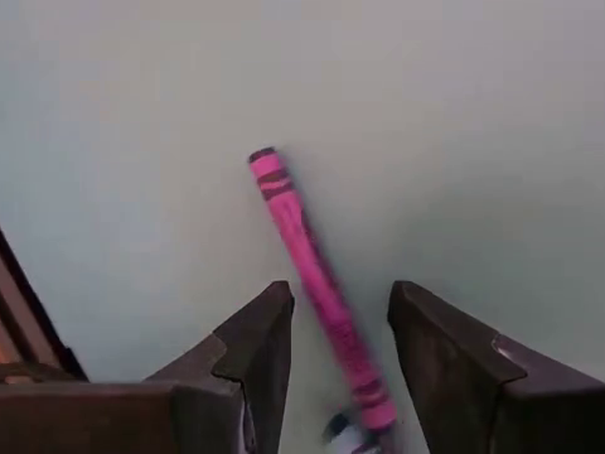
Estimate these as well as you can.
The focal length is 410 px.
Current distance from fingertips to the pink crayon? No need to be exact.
1 cm
